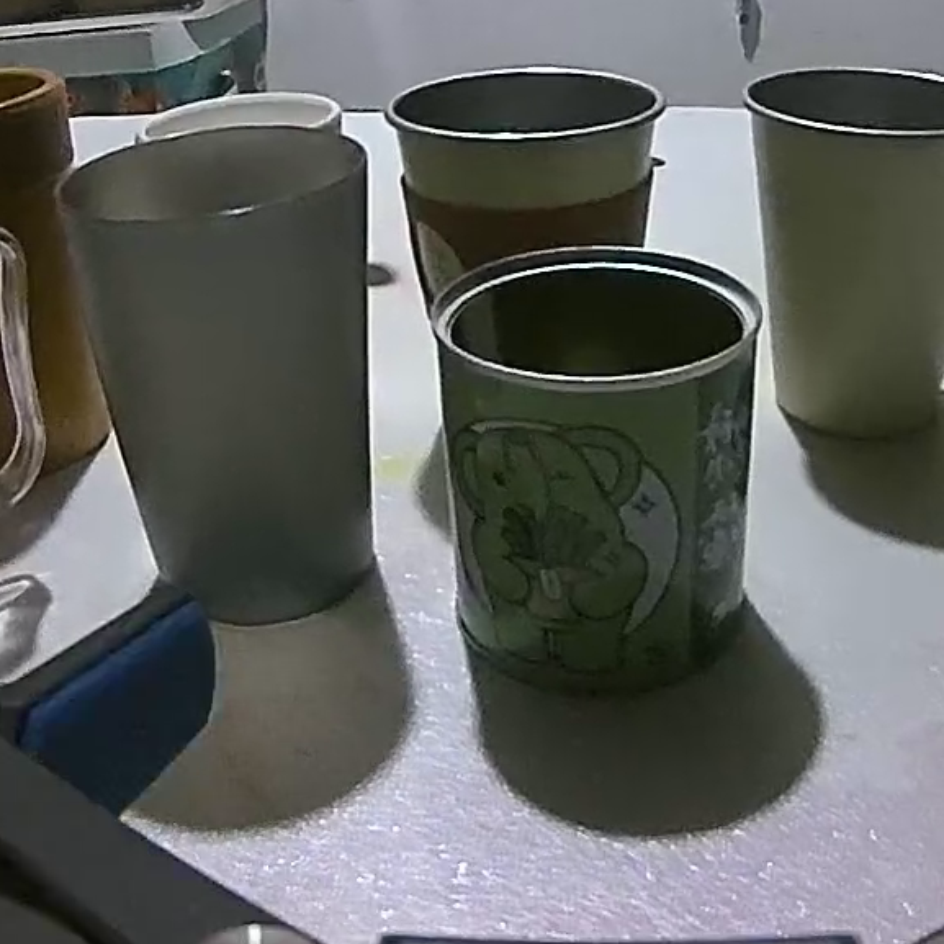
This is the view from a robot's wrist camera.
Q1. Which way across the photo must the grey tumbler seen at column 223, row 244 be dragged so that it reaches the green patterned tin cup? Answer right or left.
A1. right

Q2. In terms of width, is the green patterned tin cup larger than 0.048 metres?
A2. Yes.

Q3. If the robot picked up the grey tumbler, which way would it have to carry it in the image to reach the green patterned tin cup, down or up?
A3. down

